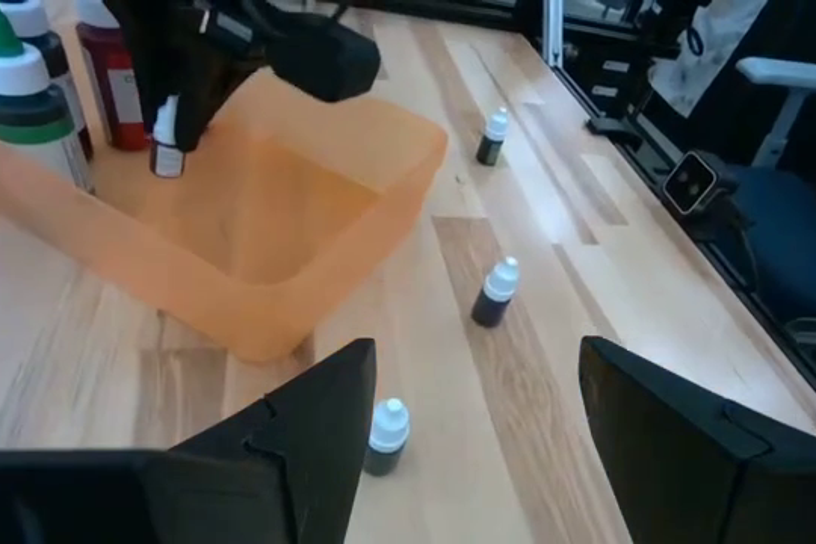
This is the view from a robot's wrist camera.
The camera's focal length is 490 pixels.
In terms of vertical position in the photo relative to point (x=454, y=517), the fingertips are further up.
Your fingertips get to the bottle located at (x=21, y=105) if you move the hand 20.9cm left, 5.4cm up and 14.8cm forward.
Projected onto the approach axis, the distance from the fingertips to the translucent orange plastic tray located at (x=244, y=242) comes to 20.2cm.
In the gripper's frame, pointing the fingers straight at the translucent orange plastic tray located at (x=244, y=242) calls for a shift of 13.4cm left and 3.0cm down.
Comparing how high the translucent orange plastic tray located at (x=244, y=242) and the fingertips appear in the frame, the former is higher.
